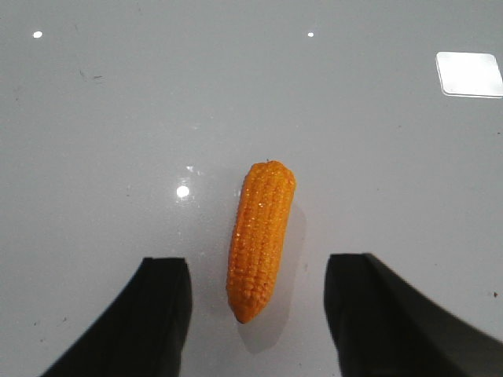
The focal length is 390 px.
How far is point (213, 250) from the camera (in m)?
0.340
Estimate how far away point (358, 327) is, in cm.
8.7
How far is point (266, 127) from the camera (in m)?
0.413
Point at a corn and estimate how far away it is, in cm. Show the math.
Position in the image: (268, 190)
Edges: (241, 322), (274, 161)
Size in the image = sqrt((274 - 241)^2 + (322 - 161)^2) = 164 px
True size ≈ 13.5 cm
Distance = focal length * true size / size in the image = 390 * 13.5 / 164 = 32.1 cm
